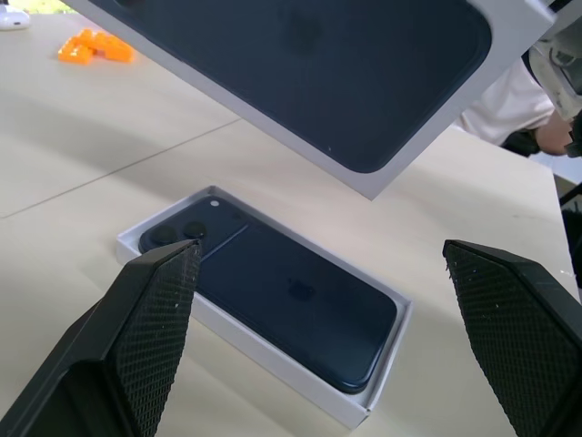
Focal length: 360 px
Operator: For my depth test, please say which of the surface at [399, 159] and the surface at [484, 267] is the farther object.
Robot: surface at [399, 159]
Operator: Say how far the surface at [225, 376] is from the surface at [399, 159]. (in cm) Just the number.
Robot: 13.6
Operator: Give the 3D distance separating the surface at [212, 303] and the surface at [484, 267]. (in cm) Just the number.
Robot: 15.5
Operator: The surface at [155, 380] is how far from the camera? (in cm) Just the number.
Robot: 7.1
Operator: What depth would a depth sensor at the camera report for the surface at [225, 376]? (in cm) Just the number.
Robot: 18.0
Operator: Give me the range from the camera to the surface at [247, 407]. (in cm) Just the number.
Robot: 17.1
